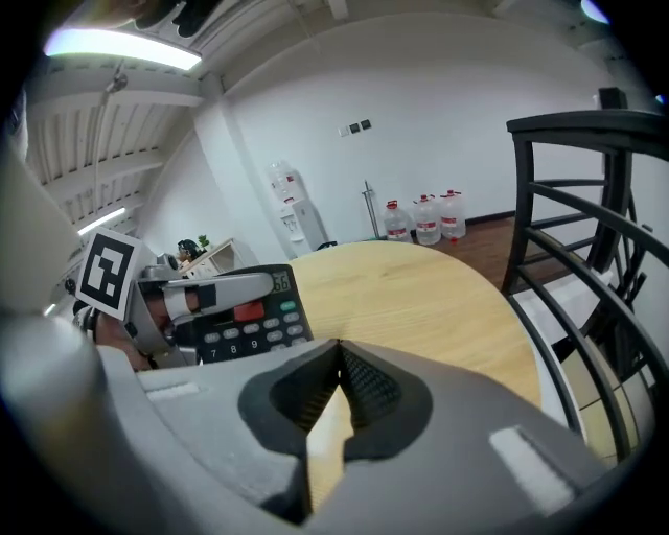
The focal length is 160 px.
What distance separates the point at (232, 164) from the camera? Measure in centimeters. 143.9cm
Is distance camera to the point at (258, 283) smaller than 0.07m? no
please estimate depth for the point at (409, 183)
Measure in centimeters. 146.3cm
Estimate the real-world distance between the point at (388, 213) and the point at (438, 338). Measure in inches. 61.4in
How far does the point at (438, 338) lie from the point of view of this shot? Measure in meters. 0.147m
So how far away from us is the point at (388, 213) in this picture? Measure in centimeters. 153.3cm
